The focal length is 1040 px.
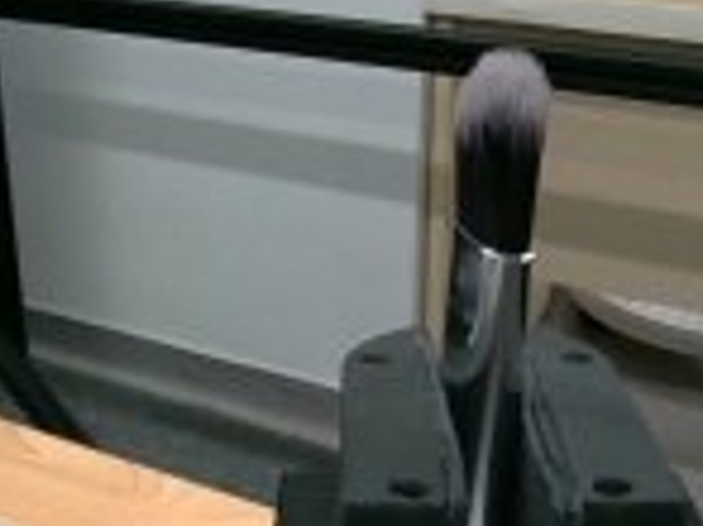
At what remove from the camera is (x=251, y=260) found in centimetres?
168.9

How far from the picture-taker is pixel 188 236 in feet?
5.709

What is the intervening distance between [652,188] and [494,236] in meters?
1.317

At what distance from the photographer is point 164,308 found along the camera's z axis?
1822 millimetres

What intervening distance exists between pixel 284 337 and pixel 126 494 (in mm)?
1184

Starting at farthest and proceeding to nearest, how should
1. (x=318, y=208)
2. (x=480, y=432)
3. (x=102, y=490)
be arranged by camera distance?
(x=318, y=208) > (x=102, y=490) > (x=480, y=432)

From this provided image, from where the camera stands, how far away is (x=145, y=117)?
1.705 metres

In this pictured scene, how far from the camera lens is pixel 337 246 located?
5.232 feet

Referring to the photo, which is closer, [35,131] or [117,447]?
[117,447]

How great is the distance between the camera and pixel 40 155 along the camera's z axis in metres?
1.850

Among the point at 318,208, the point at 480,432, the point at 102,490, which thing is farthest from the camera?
the point at 318,208

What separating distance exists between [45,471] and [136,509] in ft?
0.214

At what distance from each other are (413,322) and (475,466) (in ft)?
4.857

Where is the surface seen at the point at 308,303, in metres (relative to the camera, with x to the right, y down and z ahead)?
(-0.068, 0.068, 1.659)

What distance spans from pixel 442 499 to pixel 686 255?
1.359 m

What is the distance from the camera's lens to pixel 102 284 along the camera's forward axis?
1.881m

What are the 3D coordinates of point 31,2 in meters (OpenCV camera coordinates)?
(-0.397, -0.321, 1.333)

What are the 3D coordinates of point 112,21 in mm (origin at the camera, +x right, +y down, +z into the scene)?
(-284, -285, 1276)

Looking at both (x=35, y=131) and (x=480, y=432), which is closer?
(x=480, y=432)

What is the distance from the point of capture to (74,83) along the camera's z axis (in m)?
1.758

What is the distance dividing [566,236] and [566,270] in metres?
0.051

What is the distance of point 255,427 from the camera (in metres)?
1.709
